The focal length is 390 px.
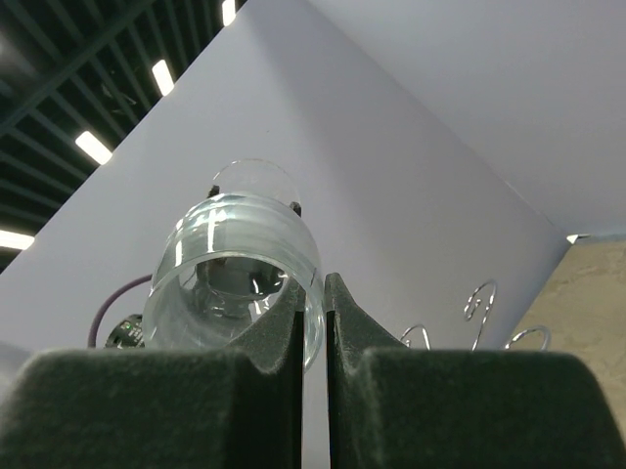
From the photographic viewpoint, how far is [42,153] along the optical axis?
7.629 feet

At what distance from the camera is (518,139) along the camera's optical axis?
77.4 cm

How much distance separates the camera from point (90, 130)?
256.7 cm

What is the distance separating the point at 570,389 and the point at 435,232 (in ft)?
2.882

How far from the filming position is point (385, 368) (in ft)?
0.112

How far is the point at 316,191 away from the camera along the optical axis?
84.7 cm

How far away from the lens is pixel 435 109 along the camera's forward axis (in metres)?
0.875

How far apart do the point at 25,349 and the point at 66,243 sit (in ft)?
0.739

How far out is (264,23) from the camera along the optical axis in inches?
33.56

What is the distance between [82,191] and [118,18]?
1.799 metres

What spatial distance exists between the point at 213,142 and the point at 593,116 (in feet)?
2.324

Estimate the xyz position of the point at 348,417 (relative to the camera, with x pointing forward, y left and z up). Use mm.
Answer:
(57, -4, -26)

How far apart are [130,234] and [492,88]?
77.4cm

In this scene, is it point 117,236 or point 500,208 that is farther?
point 500,208

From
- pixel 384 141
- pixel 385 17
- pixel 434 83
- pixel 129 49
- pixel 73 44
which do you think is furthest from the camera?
pixel 129 49

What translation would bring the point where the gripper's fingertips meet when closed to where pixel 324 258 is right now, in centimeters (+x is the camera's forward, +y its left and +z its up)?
(68.9, -1.1, -2.5)

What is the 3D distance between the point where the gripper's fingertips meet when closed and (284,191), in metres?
0.689

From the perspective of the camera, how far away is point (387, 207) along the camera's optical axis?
0.864 meters

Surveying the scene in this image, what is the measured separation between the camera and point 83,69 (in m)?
2.192

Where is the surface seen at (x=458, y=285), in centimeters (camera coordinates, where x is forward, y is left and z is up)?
(87.4, -31.6, -10.5)

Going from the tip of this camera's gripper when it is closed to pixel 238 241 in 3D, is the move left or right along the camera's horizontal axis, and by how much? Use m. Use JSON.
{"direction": "left", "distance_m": 0.027}

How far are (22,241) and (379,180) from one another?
2.878m

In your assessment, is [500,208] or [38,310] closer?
[38,310]

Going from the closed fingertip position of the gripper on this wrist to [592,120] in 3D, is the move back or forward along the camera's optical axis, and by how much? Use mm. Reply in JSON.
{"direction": "forward", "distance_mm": 479}

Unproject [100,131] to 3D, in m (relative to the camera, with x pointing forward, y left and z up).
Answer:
(2.686, 1.549, 0.765)

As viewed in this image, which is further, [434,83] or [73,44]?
[73,44]

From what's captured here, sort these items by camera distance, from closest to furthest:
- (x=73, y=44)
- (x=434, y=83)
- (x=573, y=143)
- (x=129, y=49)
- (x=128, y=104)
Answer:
1. (x=573, y=143)
2. (x=434, y=83)
3. (x=73, y=44)
4. (x=129, y=49)
5. (x=128, y=104)
